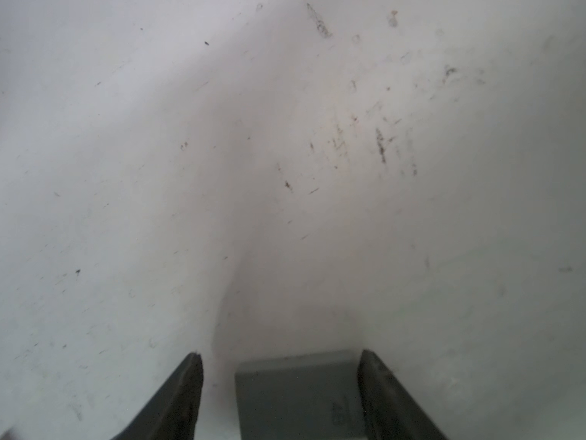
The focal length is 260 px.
Q1. Depth to the spot at pixel <82, 312>, please. [cm] Roughly is fine.
A1. 11 cm.

Q2. Checking: how far is the spot at pixel <150, 348> from my camera right now in cm? Roughly is fine.
A2. 10 cm.

Q3. Please report the distance between the lens and the spot at pixel <209, 335>. [cm] Roughly is fine.
A3. 10 cm.

